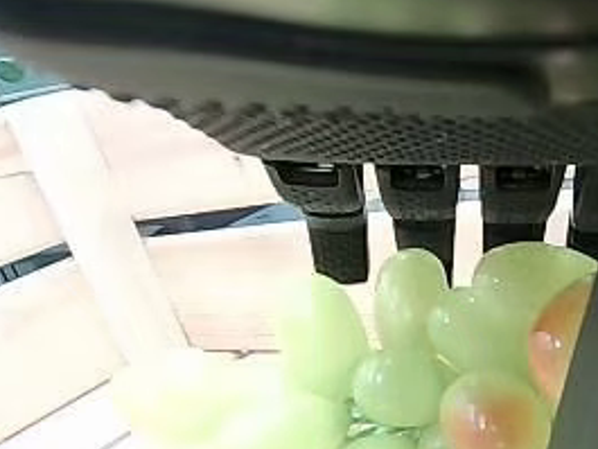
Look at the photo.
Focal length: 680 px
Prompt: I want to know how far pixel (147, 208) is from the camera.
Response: Its depth is about 378 millimeters.

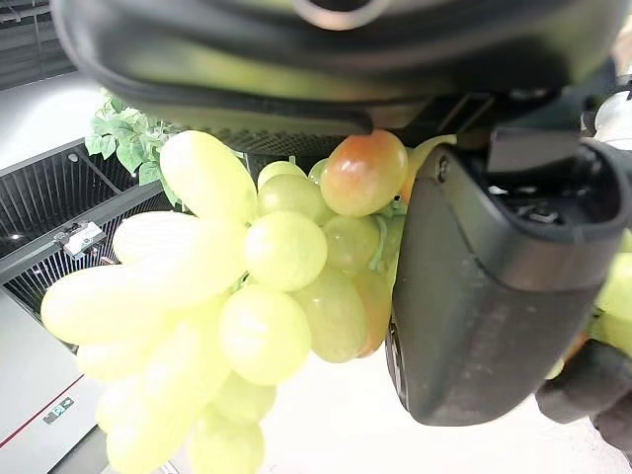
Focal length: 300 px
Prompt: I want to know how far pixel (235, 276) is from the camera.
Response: Its depth is about 78 millimeters.

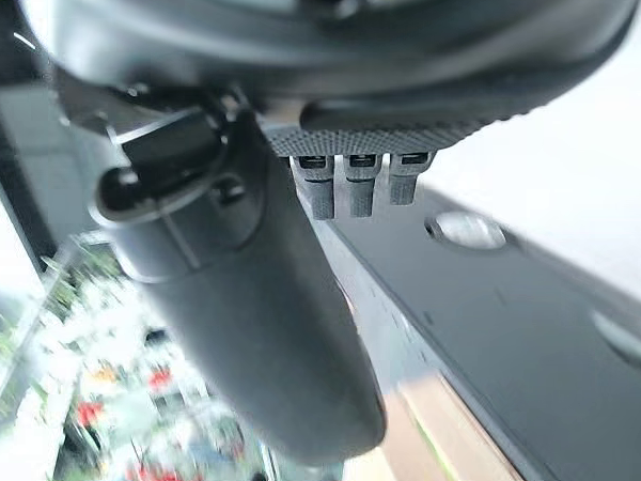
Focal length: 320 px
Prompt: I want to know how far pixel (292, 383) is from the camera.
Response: Its depth is about 65 millimeters.

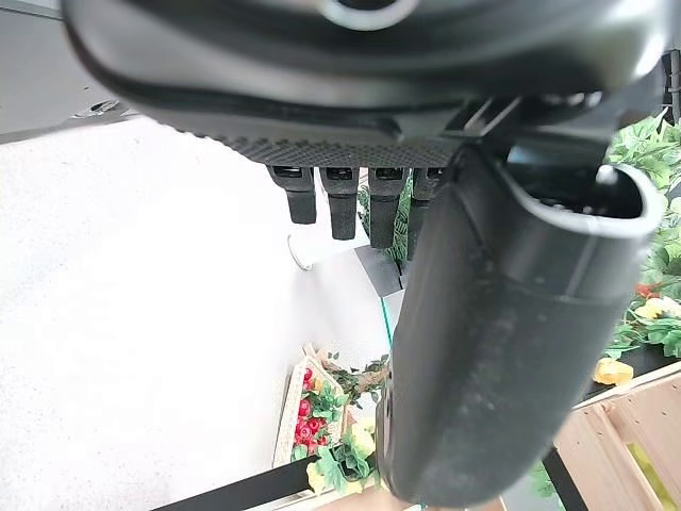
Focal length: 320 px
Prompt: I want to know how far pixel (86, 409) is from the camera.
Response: Its depth is about 584 millimeters.

